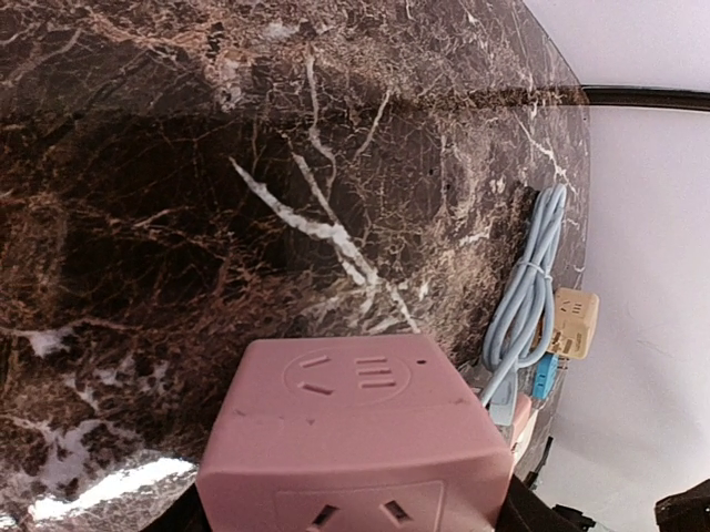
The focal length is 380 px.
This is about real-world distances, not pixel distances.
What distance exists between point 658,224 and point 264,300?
2.367 feet

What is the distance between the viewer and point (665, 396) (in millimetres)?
534

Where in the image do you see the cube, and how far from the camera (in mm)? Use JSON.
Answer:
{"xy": [355, 433], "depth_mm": 68}

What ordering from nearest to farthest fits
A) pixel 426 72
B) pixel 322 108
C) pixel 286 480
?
pixel 286 480
pixel 322 108
pixel 426 72

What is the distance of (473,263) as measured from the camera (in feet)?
0.718

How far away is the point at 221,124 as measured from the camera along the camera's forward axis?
95 mm

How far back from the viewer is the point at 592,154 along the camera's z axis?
0.586 m

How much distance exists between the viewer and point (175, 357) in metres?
0.096

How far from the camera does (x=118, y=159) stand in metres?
0.077

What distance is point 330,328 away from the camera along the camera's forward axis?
13.9 centimetres

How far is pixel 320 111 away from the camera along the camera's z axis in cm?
11.9

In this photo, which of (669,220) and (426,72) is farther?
(669,220)

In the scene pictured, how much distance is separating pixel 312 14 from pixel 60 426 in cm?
14.5

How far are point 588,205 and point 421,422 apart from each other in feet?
2.092

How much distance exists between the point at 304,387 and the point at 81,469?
69 millimetres

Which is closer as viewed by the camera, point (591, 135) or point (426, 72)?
point (426, 72)

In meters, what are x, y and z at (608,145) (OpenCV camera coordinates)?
(0.487, -0.225, 0.564)

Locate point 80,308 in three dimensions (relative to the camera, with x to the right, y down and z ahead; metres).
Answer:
(-0.063, 0.010, 0.075)
